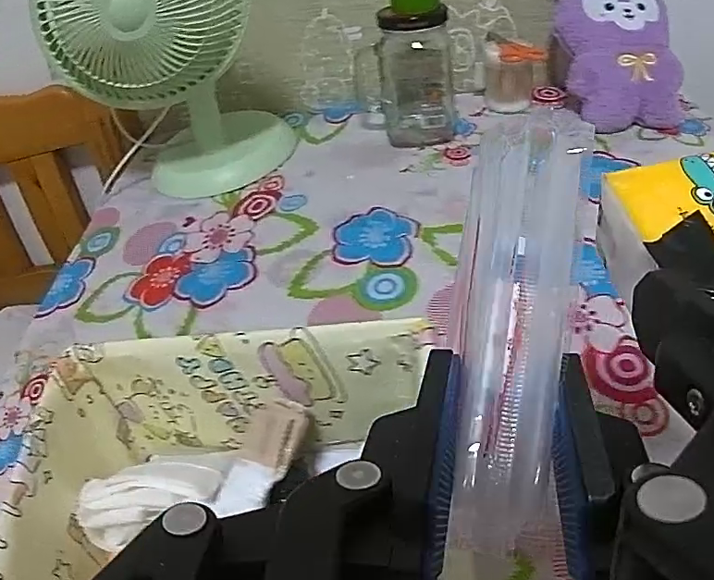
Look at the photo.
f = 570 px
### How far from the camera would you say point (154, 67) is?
Roughly 45.5 centimetres.

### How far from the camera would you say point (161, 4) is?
Roughly 41.3 centimetres.

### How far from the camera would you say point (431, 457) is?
Roughly 8.6 centimetres.

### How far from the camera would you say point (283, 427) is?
Roughly 25.8 centimetres.

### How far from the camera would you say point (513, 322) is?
Roughly 11.4 centimetres.

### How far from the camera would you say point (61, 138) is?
Roughly 70.1 centimetres.

